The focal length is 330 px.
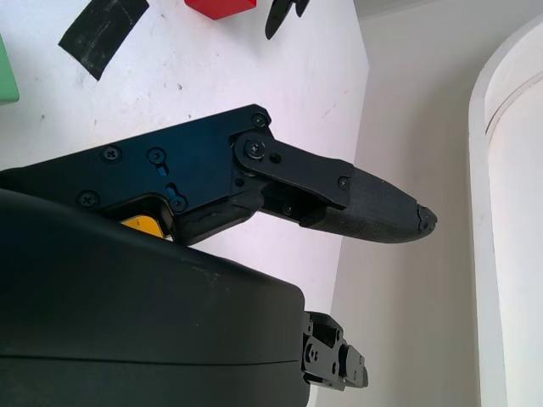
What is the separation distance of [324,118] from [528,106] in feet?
2.220

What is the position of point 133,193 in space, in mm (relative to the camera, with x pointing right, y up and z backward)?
(-33, 2, -75)

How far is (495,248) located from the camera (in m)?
0.788

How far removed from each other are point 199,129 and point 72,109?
0.179 m

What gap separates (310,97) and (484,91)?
545mm

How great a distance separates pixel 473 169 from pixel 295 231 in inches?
19.91

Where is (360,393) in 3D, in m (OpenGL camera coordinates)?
(0.170, -0.396, -0.690)

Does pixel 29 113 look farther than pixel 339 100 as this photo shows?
No

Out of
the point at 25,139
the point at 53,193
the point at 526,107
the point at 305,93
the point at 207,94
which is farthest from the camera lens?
the point at 526,107

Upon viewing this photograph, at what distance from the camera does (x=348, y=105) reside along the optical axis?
778 millimetres

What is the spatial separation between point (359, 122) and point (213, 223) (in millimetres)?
853

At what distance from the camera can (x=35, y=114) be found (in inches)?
7.70

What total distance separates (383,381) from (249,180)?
747 millimetres

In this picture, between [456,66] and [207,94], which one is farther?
[456,66]

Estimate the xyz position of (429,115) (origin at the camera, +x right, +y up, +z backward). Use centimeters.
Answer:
(41.6, 24.4, -91.3)

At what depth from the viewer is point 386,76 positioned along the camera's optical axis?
100.2 centimetres

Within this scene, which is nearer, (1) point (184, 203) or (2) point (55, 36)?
(1) point (184, 203)

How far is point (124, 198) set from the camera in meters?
0.074

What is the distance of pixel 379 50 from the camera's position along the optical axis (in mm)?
1051

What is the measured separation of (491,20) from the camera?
38.36 inches

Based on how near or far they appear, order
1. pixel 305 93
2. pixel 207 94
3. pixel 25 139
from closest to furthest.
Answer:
pixel 25 139, pixel 207 94, pixel 305 93

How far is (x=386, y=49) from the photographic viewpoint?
3.429 ft

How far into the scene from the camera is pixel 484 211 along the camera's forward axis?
71.8 centimetres
